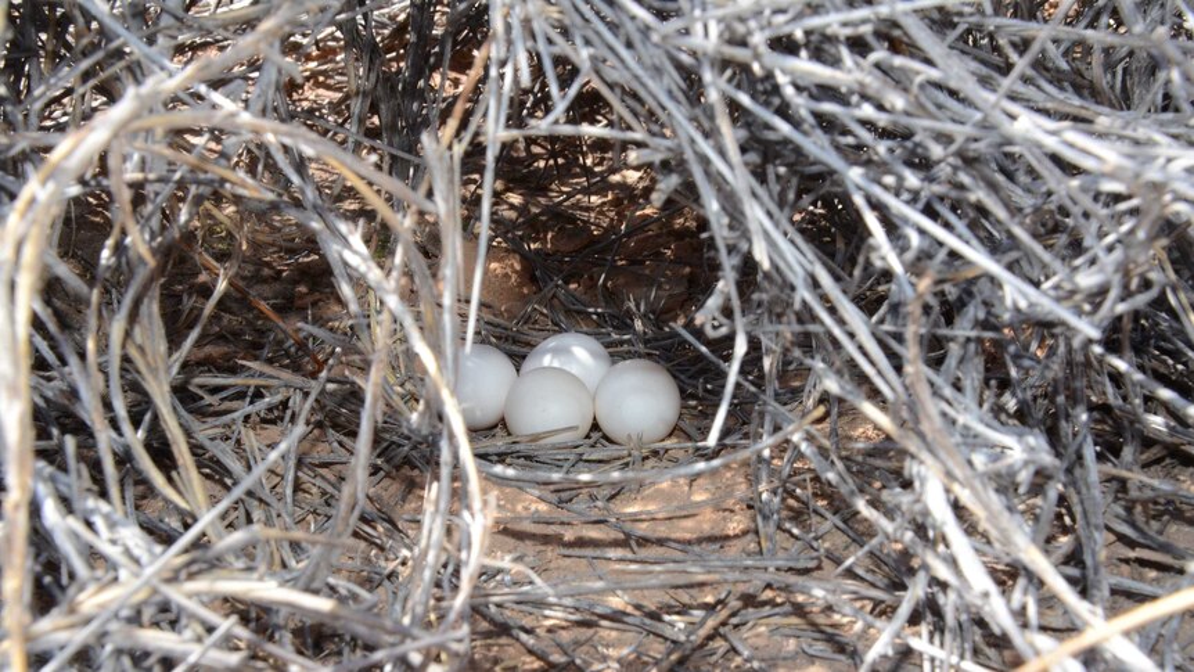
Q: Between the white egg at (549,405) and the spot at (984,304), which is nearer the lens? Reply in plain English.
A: the spot at (984,304)
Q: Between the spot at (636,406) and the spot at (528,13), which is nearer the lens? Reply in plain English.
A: the spot at (528,13)
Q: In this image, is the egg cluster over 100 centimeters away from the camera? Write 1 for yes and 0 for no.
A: 0
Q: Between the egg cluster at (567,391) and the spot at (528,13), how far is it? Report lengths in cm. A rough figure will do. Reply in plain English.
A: About 17 centimeters.
